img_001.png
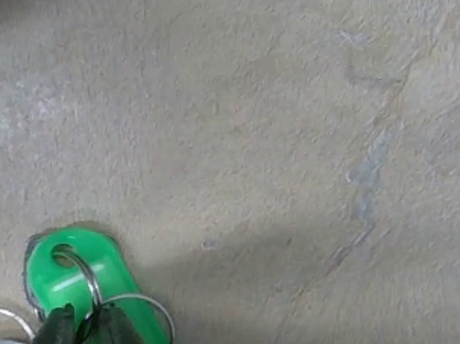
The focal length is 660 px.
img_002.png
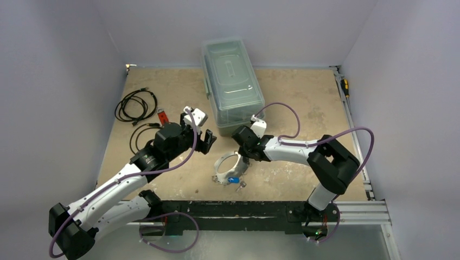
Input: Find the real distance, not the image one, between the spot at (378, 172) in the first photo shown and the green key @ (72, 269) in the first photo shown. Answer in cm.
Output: Around 7.0cm
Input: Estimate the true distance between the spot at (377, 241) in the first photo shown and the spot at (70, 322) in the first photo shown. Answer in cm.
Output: Around 6.8cm
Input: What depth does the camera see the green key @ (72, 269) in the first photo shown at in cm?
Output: Around 14.9cm
